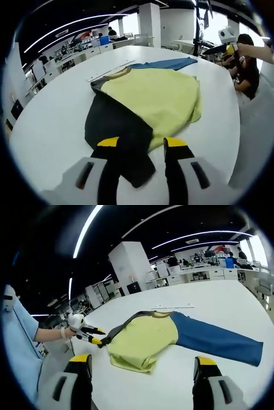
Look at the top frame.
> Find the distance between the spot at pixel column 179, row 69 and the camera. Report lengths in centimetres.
about 37.9 cm
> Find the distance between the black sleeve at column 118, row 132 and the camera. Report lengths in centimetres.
about 15.2 cm
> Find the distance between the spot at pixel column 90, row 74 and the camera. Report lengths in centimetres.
about 41.6 cm
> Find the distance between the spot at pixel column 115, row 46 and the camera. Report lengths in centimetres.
about 229.0 cm
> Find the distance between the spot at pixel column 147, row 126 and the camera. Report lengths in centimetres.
about 15.6 cm
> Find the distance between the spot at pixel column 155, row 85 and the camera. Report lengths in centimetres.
about 27.1 cm
